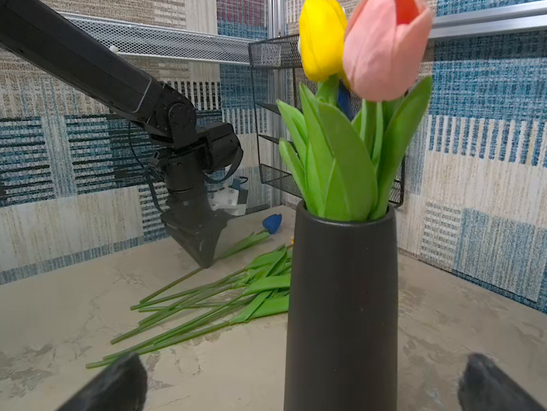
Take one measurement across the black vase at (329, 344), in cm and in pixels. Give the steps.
Physical span ~ 8.0 cm
Endpoints: (287, 343), (396, 346)
Span in the image = sqrt((396 - 287)**2 + (346 - 343)**2) = 109 px
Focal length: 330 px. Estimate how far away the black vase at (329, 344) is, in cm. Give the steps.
Distance from the camera = focal length * physical span / span in the image = 330 * 8.0 / 109 = 24.2 cm
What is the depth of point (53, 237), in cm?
64.0
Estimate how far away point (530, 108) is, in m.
0.485
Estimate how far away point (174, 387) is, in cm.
35.5
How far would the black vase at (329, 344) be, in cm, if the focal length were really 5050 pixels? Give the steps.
Distance from the camera = focal length * physical span / span in the image = 5050 * 8.0 / 109 = 370.6 cm
